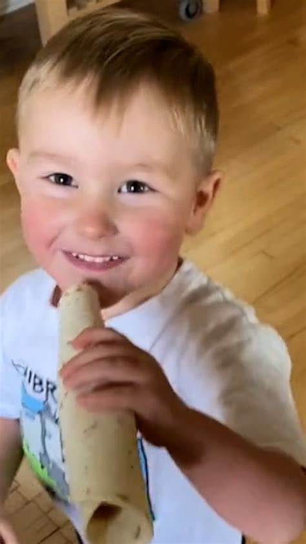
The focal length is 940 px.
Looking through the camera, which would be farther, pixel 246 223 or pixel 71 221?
pixel 246 223

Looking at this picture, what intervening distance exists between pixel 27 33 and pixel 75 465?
1832mm

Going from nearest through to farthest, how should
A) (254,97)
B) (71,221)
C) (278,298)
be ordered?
1. (71,221)
2. (278,298)
3. (254,97)

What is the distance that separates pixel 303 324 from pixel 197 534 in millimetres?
635

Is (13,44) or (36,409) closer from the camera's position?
(36,409)

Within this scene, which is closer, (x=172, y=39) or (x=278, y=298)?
(x=172, y=39)

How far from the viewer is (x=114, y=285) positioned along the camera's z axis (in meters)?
0.71

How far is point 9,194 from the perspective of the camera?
1694 mm

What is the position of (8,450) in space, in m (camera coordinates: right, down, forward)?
(-0.15, 0.18, 0.95)

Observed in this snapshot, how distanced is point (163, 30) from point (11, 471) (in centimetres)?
47

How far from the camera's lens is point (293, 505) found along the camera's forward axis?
2.09 feet

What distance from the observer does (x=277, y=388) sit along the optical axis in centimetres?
71

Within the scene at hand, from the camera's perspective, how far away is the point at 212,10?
2.28m

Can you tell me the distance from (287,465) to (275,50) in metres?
1.61

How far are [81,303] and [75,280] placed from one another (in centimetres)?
6

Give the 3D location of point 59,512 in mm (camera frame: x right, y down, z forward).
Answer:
(-115, 297, 1159)

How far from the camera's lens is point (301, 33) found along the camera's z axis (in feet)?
7.14

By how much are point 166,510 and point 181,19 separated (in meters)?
1.65

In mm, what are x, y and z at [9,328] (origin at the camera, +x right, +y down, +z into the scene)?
(-135, 53, 879)

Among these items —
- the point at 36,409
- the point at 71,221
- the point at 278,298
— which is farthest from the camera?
the point at 278,298

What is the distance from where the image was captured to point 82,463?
1.73 feet

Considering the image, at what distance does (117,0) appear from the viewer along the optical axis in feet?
6.89

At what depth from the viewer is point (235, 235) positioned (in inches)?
62.1
